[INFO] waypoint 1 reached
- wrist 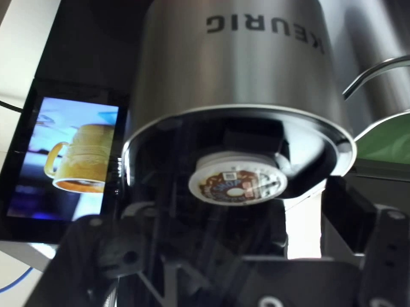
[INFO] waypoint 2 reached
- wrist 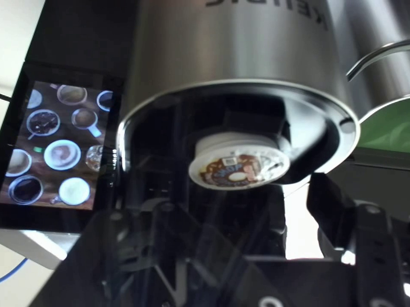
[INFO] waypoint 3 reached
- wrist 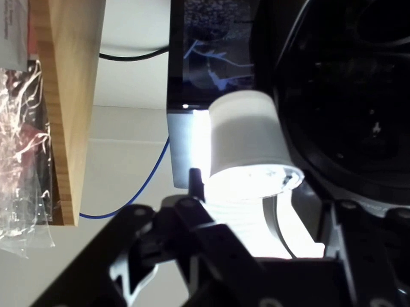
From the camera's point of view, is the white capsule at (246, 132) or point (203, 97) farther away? point (203, 97)
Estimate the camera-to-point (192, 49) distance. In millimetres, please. 247
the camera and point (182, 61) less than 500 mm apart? Yep
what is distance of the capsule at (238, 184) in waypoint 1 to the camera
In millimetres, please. 157
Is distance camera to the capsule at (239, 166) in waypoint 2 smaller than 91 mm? Nope
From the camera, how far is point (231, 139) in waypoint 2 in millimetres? 138
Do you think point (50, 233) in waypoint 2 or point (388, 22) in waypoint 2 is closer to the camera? point (50, 233) in waypoint 2
